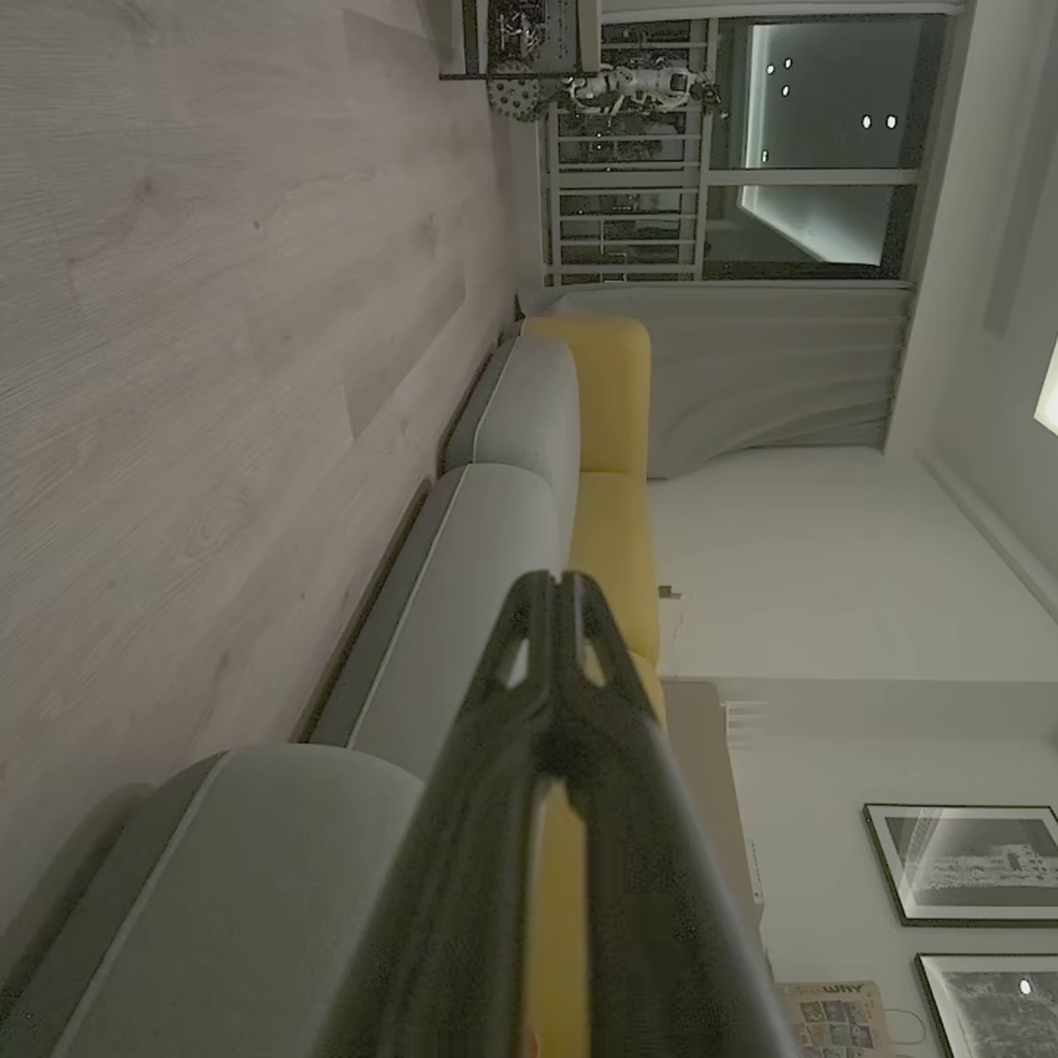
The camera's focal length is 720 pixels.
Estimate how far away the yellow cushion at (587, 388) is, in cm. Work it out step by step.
Physical size ≈ 64.4 cm
Opposite edges: (587, 316), (587, 470)
Size in pixels = 470 − 316 = 154 px
Depth = focal length × physical size / size in pixels = 720 × 64.4 / 154 = 301.1 cm
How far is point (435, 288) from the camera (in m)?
1.971
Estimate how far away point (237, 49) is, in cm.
92.1
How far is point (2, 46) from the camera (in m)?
0.558
